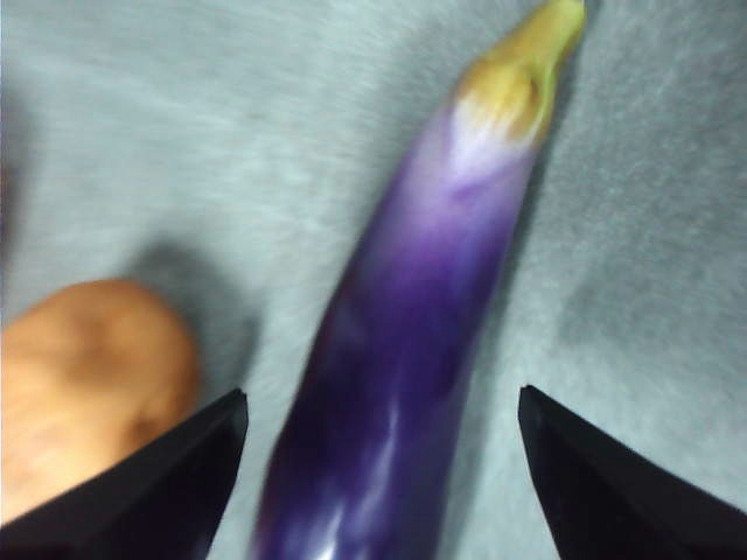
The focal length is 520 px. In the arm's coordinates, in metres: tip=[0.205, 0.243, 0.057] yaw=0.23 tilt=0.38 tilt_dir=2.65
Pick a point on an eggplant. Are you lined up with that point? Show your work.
Eggplant: at (409, 338)
Going straight down, the gripper lands at: (387, 404)
Error right in the image ≈ 0.007 m
Error up in the image ≈ 0.019 m
Image right, in the arm's axes = (cos(yaw), sin(yaw)) = (cos(0.23), sin(0.23)) = (0.974, 0.228)
Image up, in the arm's axes = (-sin(yaw), cos(yaw)) = (-0.228, 0.974)
Move = error right · image right + error up · image up = 0.007 · (0.974, 0.228) + 0.019 · (-0.228, 0.974) = (0.002, 0.020) m
Target = tip + move = (0.205, 0.243) + (0.002, 0.020) = (0.207, 0.263) m
Length of the move = √(0.002² + 0.020²) = 0.02010 m
Lined up (within 0.02 m)? 0.02010 ≥ 0.02, so no
